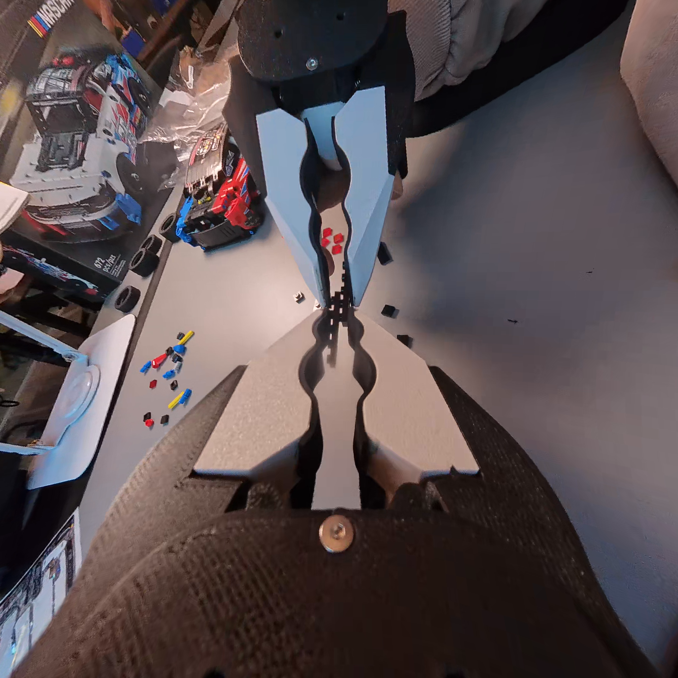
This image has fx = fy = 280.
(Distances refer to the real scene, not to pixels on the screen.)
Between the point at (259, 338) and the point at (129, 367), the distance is 0.227 m.
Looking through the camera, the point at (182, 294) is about 0.383 m away.
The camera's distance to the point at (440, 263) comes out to 0.206 m.
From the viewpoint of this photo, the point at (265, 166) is 0.144 m away.
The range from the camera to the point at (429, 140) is 0.264 m.
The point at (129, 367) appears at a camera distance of 0.373 m.
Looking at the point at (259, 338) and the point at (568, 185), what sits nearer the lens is the point at (568, 185).
